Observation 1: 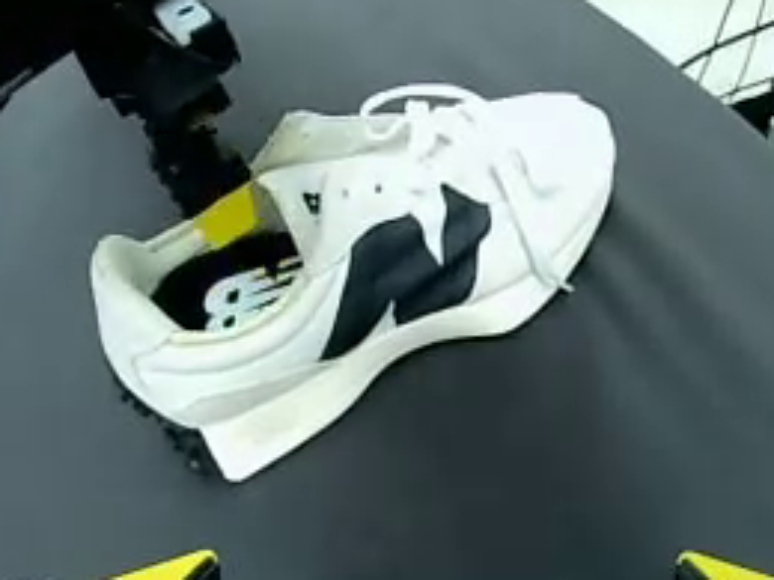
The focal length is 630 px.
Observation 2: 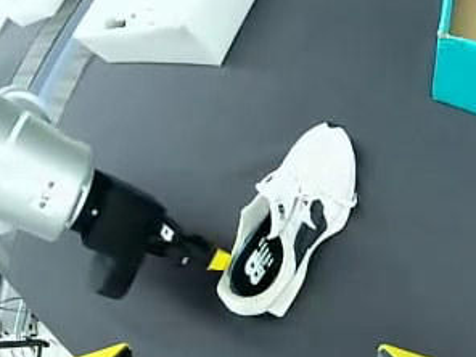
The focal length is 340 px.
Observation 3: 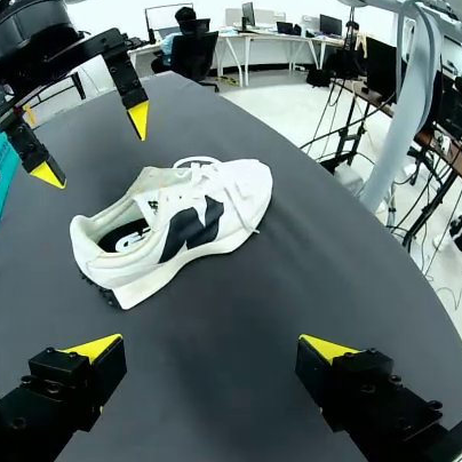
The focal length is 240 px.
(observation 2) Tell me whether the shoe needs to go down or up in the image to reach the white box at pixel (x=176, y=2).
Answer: up
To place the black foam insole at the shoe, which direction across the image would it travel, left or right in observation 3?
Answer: right
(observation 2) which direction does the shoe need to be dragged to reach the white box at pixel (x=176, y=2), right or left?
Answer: left
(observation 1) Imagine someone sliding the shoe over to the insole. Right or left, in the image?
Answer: left
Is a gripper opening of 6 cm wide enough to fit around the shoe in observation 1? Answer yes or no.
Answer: no
